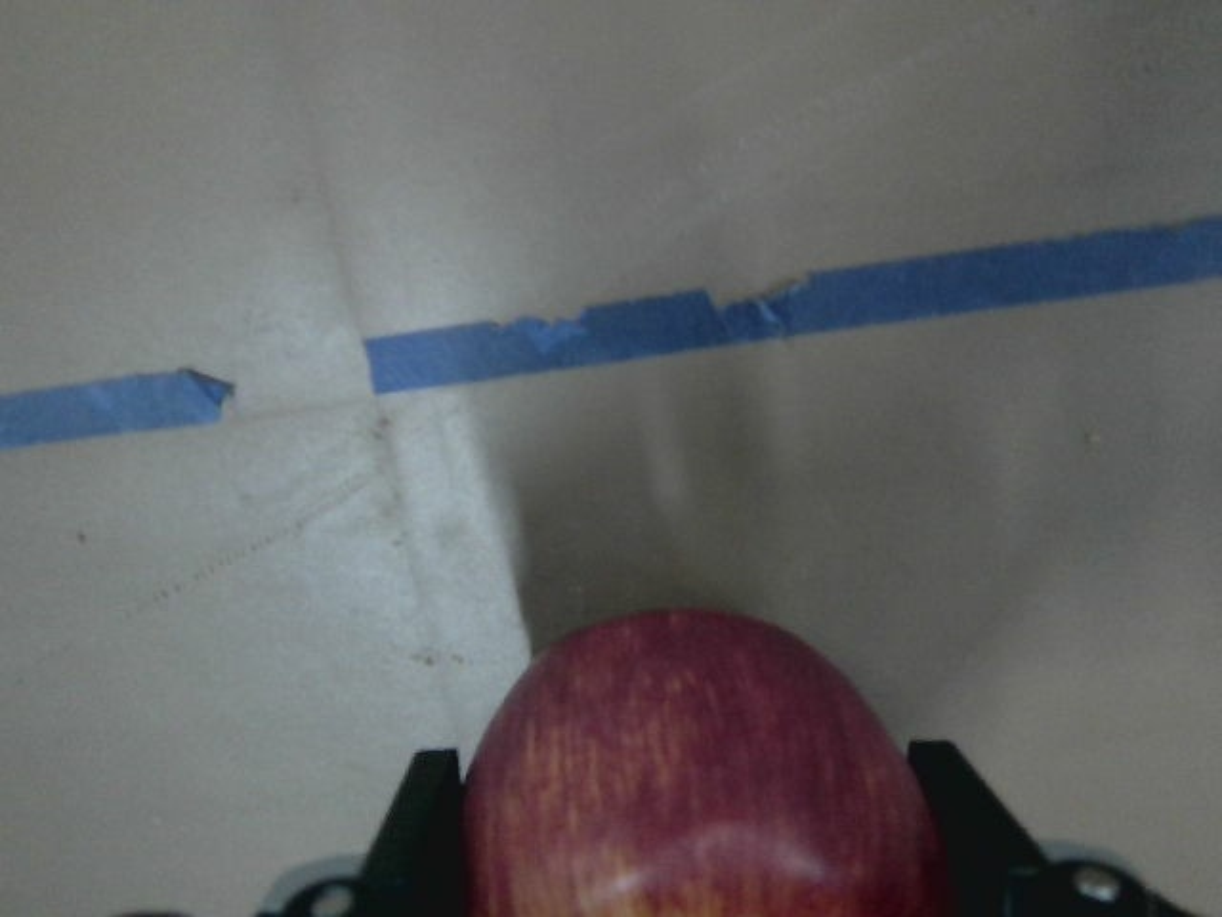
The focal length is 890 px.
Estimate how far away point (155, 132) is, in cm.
14.1
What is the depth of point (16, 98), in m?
0.141
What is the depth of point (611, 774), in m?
0.121
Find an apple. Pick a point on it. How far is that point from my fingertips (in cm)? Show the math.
Where the fingertips would meet: pixel (680, 778), depth ≈ 16.0 cm
Apple: pixel (680, 763), depth ≈ 12.0 cm
Forward = object depth - fingertip depth = 12.0 - 16.0 = -4.0 cm
Right of the fingertips ≈ -0.3 cm
Down from the fingertips ≈ -1.7 cm
Straight-line distance = √(forward² + right² + down²) = √((-4.0)² + (-0.3)² + (-1.7)²) = 4.4 cm
